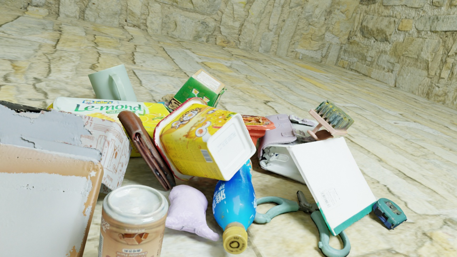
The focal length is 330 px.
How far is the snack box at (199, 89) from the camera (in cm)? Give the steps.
Endpoints: (206, 71), (170, 111)
Physical size ≈ 13.5 cm
Size in pixels = √((206 - 170)² + (111 - 71)²) = 54 px
Depth = focal length × physical size / size in pixels = 330 × 13.5 / 54 = 82.5 cm
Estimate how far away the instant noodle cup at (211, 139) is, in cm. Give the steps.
Endpoints: (153, 141), (252, 141)
Physical size ≈ 15.4 cm
Size in pixels = 252 - 153 = 99 px
Depth = focal length × physical size / size in pixels = 330 × 15.4 / 99 = 51.3 cm
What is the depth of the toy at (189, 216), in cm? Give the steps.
Endpoints: (174, 187), (216, 241)
Physical size ≈ 9.8 cm
Size in pixels = √((216 - 174)² + (241 - 187)²) = 68 px
Depth = focal length × physical size / size in pixels = 330 × 9.8 / 68 = 47.6 cm
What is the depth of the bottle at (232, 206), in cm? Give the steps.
Endpoints: (250, 160), (232, 253)
Physical size ≈ 14.4 cm
Size in pixels = √((250 - 232)² + (253 - 160)²) = 95 px
Depth = focal length × physical size / size in pixels = 330 × 14.4 / 95 = 50.0 cm
